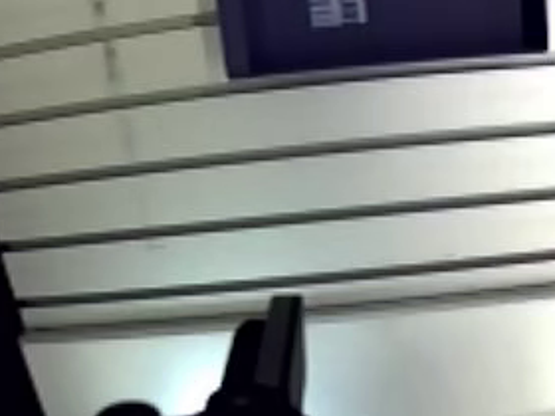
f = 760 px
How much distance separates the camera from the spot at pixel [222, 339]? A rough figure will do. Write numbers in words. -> Five hundred seventy-nine millimetres.
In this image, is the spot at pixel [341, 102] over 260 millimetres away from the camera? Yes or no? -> Yes.
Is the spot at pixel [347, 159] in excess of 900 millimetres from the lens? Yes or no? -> No.
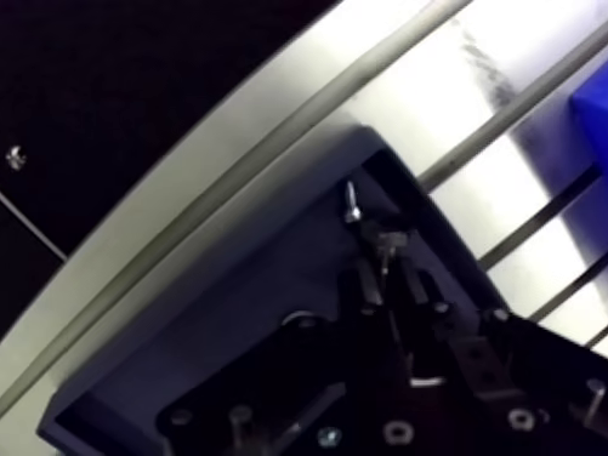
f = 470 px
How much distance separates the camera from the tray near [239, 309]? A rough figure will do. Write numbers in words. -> One hundred ninety millimetres.
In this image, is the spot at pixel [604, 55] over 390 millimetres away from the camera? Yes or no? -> No.
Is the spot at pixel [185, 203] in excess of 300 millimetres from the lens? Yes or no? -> No.
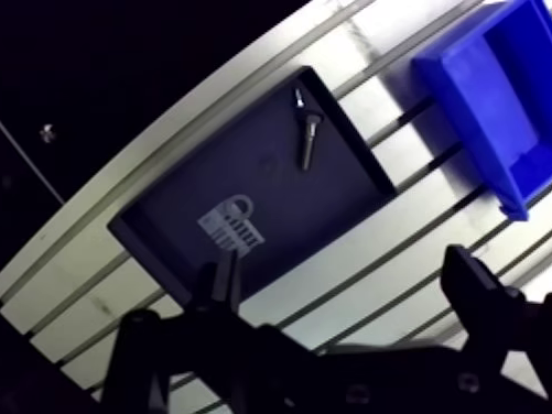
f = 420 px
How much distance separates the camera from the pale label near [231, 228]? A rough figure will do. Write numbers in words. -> Three hundred sixty-two millimetres.
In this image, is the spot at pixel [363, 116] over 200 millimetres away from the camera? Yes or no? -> Yes.
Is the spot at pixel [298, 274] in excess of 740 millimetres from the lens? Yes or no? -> No.
